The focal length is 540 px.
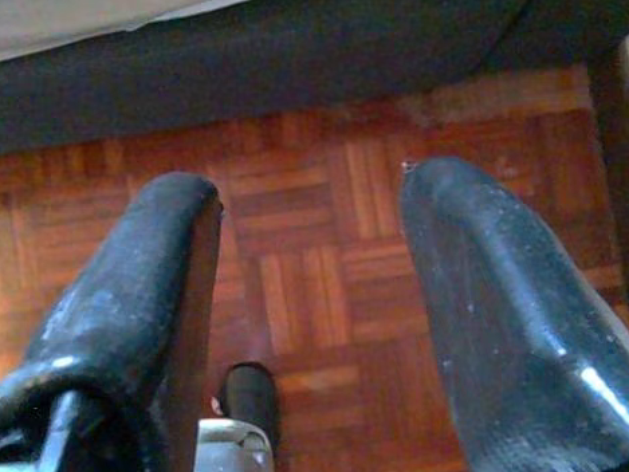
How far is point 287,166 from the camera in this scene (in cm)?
69.5

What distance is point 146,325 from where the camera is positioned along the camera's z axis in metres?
0.06

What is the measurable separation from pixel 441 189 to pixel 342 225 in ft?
2.02

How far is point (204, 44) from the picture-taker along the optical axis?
45.8 cm

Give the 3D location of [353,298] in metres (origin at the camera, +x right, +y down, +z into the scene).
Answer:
(0.048, 0.080, 0.688)

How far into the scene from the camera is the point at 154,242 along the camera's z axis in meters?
0.07

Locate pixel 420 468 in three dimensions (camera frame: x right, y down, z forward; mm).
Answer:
(134, 295, 671)

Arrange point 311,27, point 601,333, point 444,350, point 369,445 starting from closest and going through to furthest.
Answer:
point 601,333 → point 444,350 → point 311,27 → point 369,445

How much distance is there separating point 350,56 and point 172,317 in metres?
0.51

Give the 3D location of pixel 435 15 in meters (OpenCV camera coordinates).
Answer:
(0.105, -0.193, 0.481)

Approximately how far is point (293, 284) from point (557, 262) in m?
0.63

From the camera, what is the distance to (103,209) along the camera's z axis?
685 millimetres

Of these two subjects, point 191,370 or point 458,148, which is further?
point 458,148

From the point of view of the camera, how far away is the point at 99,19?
1.304 feet

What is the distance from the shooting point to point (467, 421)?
7.2 cm

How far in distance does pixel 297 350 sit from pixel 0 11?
47.3 cm

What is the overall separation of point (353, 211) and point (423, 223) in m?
0.61

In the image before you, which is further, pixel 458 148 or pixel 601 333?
pixel 458 148

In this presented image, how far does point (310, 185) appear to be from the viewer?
2.279 ft

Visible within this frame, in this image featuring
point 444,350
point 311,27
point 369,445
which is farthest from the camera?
point 369,445

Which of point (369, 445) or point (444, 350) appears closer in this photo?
point (444, 350)

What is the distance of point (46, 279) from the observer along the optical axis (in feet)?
2.23

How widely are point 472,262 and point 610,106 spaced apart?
719mm
